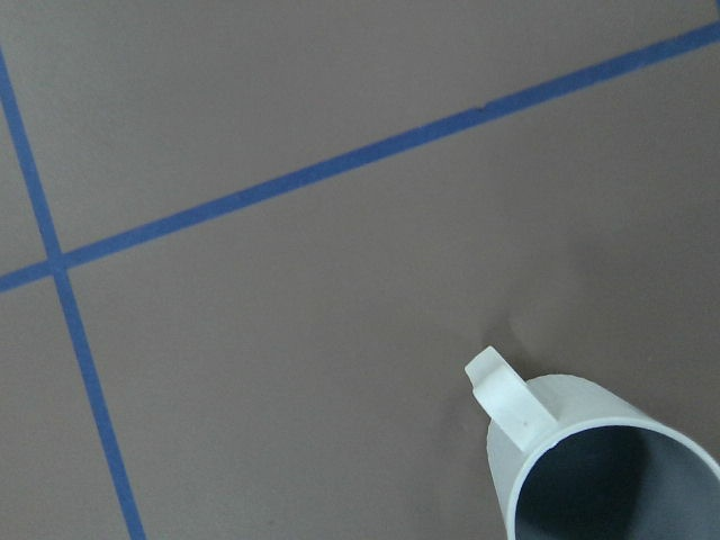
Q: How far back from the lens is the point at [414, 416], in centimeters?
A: about 29.2 cm
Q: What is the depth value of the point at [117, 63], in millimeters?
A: about 312 mm
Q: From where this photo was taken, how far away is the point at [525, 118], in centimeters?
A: about 28.2 cm
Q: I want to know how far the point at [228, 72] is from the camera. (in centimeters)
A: about 30.4 cm
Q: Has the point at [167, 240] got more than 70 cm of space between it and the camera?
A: no
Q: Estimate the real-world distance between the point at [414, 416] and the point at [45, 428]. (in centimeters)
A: about 22.7 cm
